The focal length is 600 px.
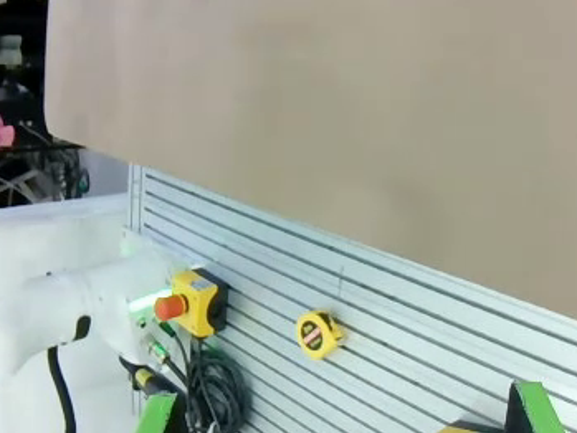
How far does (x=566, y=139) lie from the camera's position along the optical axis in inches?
14.67

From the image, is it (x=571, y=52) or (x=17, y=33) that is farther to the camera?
(x=17, y=33)

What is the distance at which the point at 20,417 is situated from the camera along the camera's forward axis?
1857 mm

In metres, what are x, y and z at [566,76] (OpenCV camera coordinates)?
(0.185, -0.095, 0.366)

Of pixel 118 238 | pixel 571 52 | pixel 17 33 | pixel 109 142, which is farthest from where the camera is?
pixel 118 238

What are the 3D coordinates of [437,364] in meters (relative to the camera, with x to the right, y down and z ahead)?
(0.165, 0.166, 0.641)

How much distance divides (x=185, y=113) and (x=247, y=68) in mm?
120

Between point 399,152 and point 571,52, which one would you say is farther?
point 399,152

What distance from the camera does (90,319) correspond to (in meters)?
0.908

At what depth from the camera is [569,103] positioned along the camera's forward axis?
0.367 meters

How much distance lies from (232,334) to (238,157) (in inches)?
14.85

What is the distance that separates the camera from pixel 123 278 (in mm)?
953

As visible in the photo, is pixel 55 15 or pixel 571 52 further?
pixel 55 15

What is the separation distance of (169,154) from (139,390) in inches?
24.91

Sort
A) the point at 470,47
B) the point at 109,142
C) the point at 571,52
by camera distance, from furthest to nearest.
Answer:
the point at 109,142
the point at 470,47
the point at 571,52

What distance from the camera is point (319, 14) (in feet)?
1.696

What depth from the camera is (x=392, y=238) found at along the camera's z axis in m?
0.493

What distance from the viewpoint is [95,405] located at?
206.7cm

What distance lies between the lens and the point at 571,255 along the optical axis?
0.381 metres

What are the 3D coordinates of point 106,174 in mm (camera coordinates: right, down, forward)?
(-901, -209, 2873)

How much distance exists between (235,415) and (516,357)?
486 mm

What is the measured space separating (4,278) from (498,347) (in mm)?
1747

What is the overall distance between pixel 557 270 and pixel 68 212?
1959 millimetres
